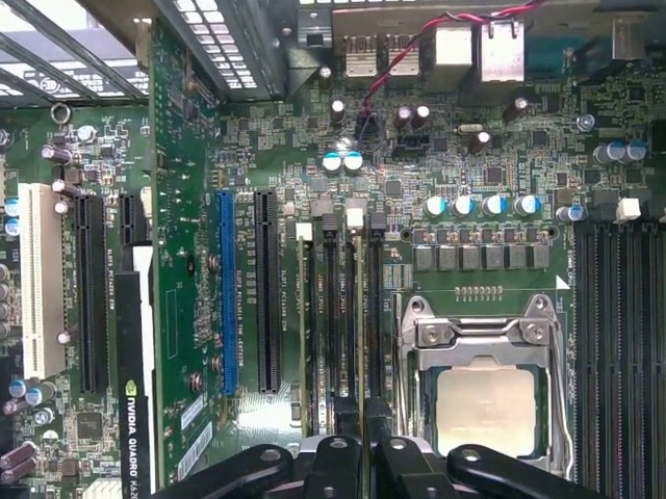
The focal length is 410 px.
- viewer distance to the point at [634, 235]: 17.9 cm
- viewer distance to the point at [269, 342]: 18.5 cm
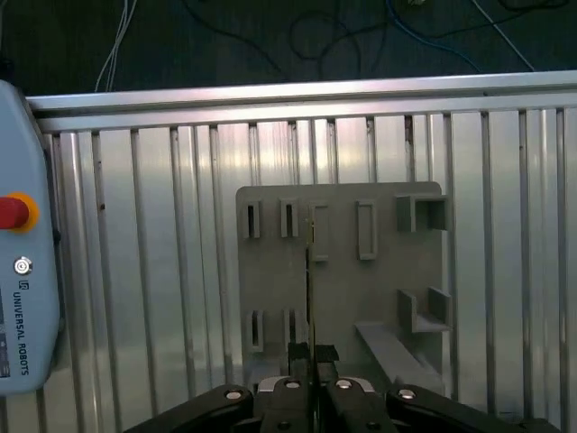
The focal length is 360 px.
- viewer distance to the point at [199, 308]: 36.8 cm
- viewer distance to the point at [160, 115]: 35.7 cm
